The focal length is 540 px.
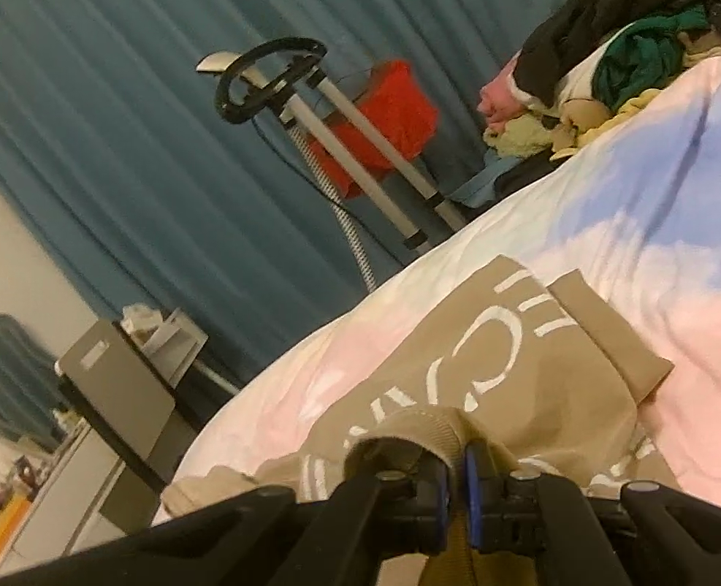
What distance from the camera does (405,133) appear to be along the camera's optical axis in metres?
1.199

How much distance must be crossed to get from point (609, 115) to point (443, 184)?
54.2 centimetres

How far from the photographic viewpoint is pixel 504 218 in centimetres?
52.6

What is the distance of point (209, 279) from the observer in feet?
6.491

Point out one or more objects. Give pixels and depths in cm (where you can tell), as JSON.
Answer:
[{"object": "garment steamer stand", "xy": [323, 139], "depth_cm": 106.6}, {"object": "tan garment", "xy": [513, 364]}]

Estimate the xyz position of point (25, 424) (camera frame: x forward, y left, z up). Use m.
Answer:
(1.604, 1.195, -0.426)

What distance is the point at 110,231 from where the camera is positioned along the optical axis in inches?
78.44

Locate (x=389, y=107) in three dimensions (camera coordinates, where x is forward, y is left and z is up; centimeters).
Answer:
(117.6, -5.6, 41.7)

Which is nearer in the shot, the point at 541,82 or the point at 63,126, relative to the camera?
the point at 541,82

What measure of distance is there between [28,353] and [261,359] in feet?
3.096

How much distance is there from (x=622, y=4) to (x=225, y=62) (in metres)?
0.849

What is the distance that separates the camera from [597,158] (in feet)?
1.420

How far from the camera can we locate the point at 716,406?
7.92 inches

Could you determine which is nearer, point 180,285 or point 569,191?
point 569,191

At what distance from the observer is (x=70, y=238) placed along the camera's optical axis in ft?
6.739

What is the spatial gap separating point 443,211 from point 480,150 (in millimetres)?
307

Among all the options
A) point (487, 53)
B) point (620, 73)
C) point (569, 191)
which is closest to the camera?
point (569, 191)

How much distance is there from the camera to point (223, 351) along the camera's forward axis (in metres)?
2.117
